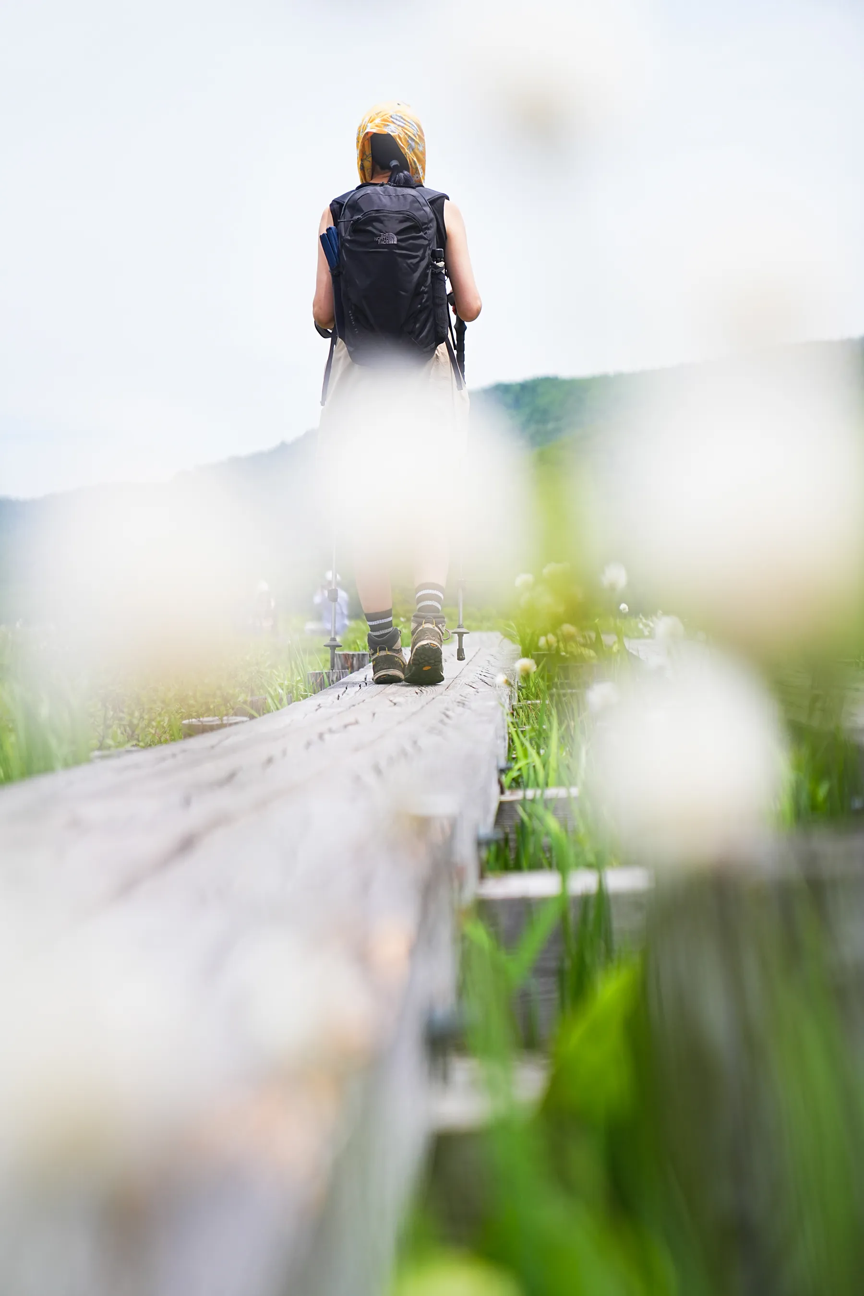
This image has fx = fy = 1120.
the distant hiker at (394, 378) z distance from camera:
3.09 m
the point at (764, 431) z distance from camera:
1.67 m
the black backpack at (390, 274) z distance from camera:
3.00 m
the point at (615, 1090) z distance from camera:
1.15 m
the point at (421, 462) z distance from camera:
3.12 m
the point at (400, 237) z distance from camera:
3.01 m
